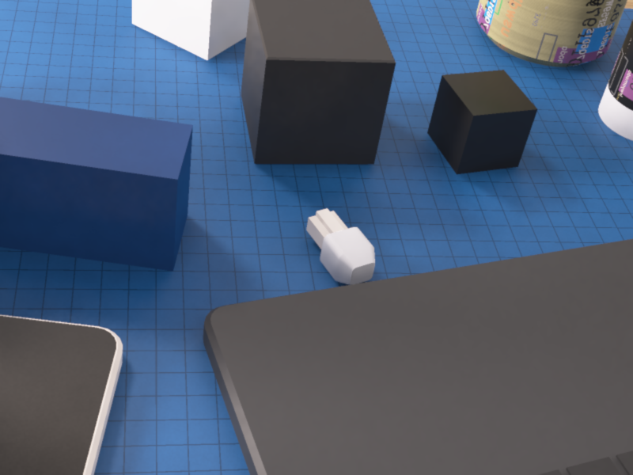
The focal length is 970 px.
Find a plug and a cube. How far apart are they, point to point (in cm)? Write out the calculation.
Plug: at (342, 248), depth ~ 36.4 cm
Cube: at (315, 81), depth ~ 39.6 cm
Difference across the image ~ 6.8 cm
Depth difference = 39.6 - 36.4 = 3.2 cm
Straight-line distance = sqrt(difference across the image**2 + depth difference**2) = sqrt(6.8**2 + 3.2**2) = 7.5 cm
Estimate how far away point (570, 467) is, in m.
0.304
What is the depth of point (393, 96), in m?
0.476
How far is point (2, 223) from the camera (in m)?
0.354
